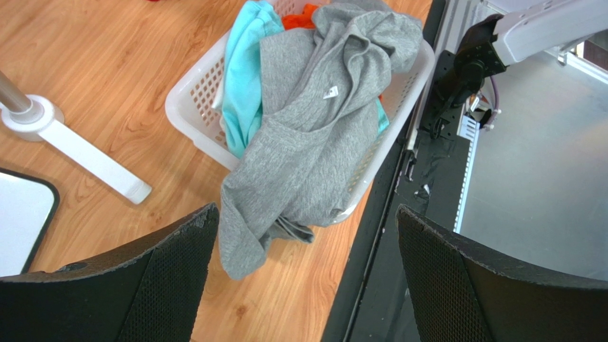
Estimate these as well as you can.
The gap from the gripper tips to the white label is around 239 millimetres.
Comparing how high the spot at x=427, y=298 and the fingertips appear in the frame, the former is lower.
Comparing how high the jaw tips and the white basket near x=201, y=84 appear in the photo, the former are lower.
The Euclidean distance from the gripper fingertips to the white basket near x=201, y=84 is 316 millimetres.
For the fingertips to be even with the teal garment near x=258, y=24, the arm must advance 326 millimetres.
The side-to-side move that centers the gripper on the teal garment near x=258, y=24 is 67 millimetres to the left.
